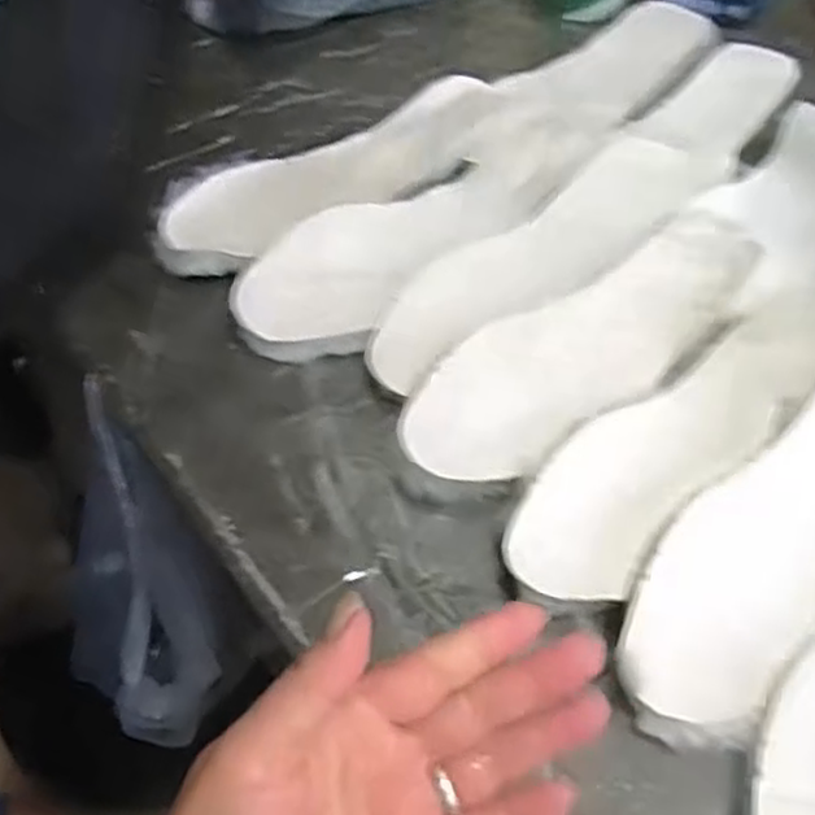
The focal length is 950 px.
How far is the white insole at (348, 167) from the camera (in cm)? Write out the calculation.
Edges: (153, 252), (500, 95)
Actual size ≈ 26.8 cm
Apparent size = √((500 − 153)² + (252 − 95)²) = 381 px
Distance from the camera = focal length × actual size ÷ apparent size = 950 × 26.8 ÷ 381 = 66.8 cm
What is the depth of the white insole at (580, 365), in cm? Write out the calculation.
Edges: (413, 463), (747, 234)
Actual size ≈ 23.8 cm
Apparent size = √((747 − 413)² + (463 − 234)²) = 405 px
Distance from the camera = focal length × actual size ÷ apparent size = 950 × 23.8 ÷ 405 = 55.8 cm
